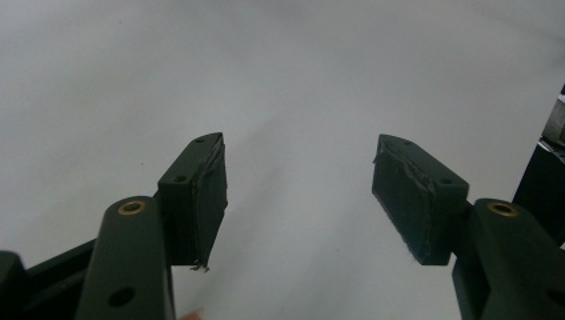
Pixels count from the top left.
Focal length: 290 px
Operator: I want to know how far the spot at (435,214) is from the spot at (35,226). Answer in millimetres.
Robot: 165
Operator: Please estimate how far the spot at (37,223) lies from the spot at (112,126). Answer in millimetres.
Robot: 57
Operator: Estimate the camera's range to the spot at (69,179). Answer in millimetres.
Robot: 142
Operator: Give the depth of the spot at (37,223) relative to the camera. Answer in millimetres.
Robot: 132
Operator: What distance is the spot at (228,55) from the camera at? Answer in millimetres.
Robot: 191
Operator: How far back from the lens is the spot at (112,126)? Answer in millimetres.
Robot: 157
